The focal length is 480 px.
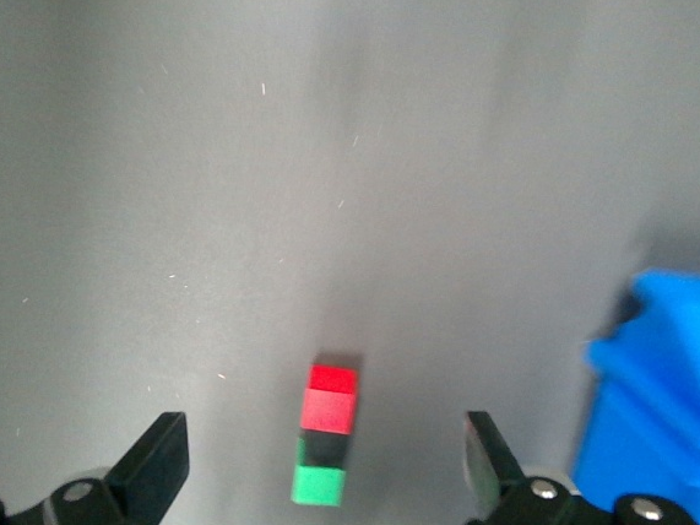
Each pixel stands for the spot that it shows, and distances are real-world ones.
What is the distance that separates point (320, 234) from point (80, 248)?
0.167 metres

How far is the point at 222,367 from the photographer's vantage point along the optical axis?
14.20 inches

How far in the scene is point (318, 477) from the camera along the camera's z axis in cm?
35.4

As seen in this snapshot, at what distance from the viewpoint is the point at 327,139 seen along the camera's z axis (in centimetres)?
32.0

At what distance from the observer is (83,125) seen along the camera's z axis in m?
0.304

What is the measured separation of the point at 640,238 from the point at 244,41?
12.59 inches

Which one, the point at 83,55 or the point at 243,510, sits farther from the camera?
the point at 243,510

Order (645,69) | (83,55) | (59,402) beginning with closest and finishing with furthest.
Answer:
(83,55) → (645,69) → (59,402)

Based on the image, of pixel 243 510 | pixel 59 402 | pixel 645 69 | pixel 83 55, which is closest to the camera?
pixel 83 55

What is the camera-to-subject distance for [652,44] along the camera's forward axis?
32.1cm

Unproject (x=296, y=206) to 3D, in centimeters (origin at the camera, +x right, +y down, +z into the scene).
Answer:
(-3.8, -3.9, 33.1)

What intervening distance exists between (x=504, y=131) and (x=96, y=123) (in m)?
0.273

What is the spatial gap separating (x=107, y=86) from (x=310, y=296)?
0.193 meters

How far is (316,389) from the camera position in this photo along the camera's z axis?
0.333m

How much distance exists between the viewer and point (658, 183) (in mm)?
350

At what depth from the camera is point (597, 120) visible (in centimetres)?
33.3

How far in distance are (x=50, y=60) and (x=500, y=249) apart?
326 millimetres

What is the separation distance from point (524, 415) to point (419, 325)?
4.96 inches

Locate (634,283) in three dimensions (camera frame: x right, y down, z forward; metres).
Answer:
(0.223, 0.017, 0.371)

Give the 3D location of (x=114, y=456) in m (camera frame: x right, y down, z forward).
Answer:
(-0.188, 0.155, 0.374)

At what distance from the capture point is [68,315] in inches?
13.34

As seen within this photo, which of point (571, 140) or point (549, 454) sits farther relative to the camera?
point (549, 454)

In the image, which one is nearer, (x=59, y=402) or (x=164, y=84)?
(x=164, y=84)
